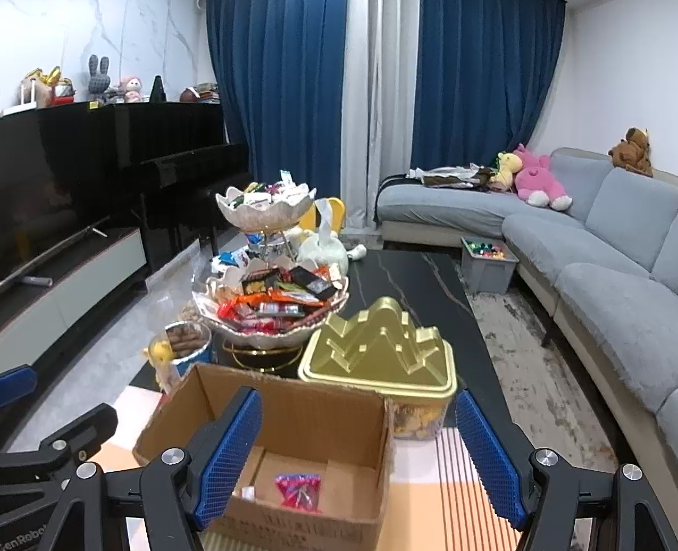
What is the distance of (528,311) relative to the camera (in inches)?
56.47

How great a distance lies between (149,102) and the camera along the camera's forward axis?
1.528 metres

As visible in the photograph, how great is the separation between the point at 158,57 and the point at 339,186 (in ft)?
5.996

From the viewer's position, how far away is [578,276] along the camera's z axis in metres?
0.920

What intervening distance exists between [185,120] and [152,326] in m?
2.018

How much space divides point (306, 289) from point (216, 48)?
2710mm

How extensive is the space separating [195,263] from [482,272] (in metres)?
1.375

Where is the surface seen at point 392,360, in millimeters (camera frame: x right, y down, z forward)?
(63, 101, 379)

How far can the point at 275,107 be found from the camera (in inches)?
90.82

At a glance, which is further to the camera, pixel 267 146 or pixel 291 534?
pixel 267 146

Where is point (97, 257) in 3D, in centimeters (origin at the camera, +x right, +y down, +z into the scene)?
(-110.2, -10.4, 120.0)

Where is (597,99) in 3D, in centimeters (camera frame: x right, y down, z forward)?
(186.6, -137.3, 159.7)

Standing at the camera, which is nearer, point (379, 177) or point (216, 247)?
point (216, 247)

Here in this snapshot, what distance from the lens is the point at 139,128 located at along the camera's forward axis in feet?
4.976

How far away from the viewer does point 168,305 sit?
54.1 centimetres

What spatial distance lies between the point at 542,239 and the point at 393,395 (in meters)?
1.250

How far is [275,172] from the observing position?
2.510 meters

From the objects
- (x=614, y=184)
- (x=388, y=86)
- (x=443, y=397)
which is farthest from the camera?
(x=388, y=86)

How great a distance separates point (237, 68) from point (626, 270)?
9.463ft

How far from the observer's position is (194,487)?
0.201 ft

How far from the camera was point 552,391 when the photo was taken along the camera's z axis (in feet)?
3.099

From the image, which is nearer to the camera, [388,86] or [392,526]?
[392,526]

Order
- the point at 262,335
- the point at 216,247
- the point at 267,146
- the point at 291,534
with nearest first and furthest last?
the point at 291,534, the point at 262,335, the point at 216,247, the point at 267,146
